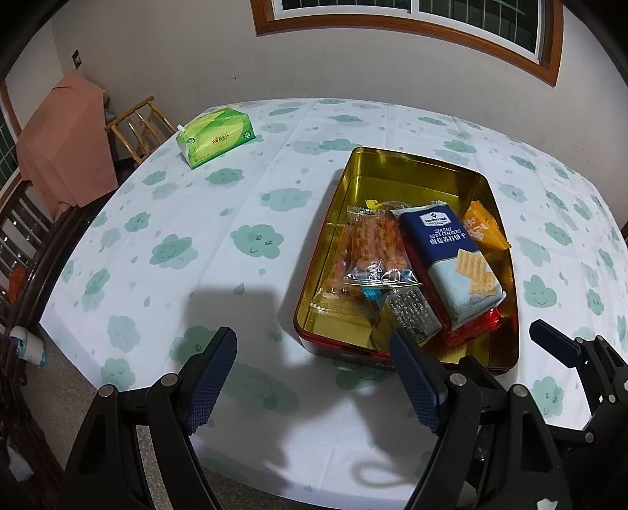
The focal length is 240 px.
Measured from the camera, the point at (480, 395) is 58 mm away.
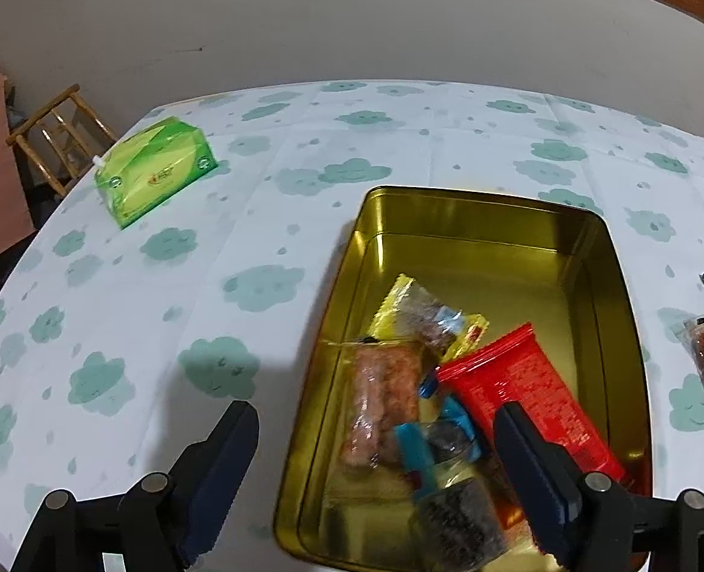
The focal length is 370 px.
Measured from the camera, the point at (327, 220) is 318 mm away.
